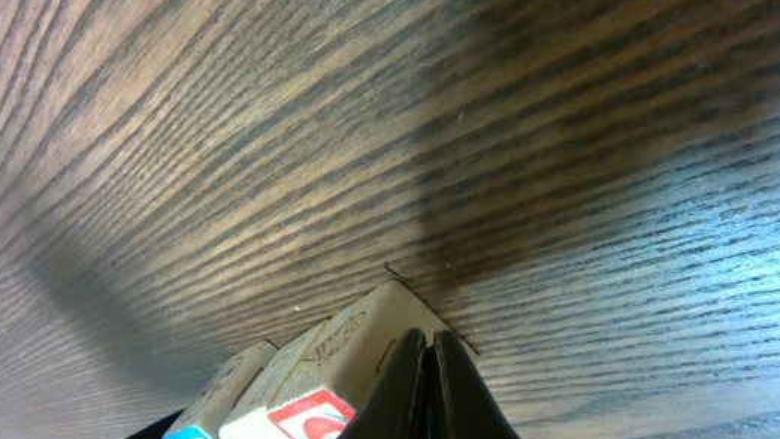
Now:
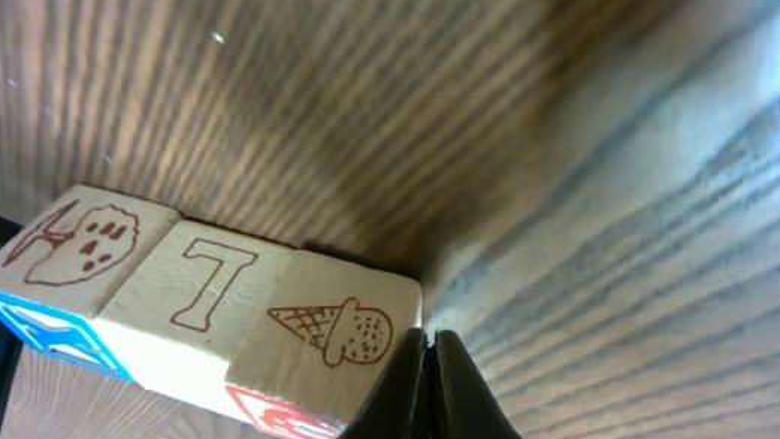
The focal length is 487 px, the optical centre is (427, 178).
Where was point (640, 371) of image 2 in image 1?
out of view
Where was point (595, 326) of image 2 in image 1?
out of view
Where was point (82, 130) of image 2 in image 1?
[174, 293]
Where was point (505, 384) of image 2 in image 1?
out of view
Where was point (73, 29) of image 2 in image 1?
[205, 262]
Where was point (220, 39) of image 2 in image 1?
[297, 308]
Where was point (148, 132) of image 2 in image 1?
[223, 315]
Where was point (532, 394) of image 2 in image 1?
out of view
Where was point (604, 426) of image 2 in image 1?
out of view
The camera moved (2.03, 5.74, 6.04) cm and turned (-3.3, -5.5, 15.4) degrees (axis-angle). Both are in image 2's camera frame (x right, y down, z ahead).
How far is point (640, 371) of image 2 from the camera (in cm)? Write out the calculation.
Match in image 1: out of view, so can't triangulate
Depth ≈ 10.4 cm
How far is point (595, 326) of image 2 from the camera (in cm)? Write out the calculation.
Match in image 1: out of view, so can't triangulate
Depth ≈ 9.9 cm
